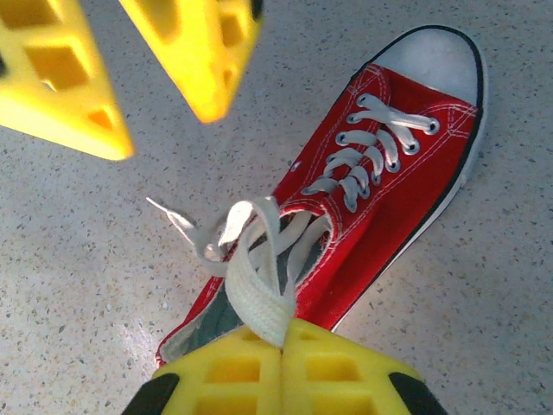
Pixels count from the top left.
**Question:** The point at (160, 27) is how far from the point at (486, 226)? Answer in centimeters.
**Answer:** Looks like 19.6 cm.

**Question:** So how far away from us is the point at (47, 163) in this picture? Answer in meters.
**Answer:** Its depth is about 0.290 m.

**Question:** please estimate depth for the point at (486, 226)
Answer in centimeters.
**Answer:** I'd say 19.7 cm.

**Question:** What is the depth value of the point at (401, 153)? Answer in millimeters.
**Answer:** Roughly 186 mm.

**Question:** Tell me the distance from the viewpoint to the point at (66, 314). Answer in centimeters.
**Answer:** Somewhere near 23.0 cm.

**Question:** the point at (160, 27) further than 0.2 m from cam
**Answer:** Nope

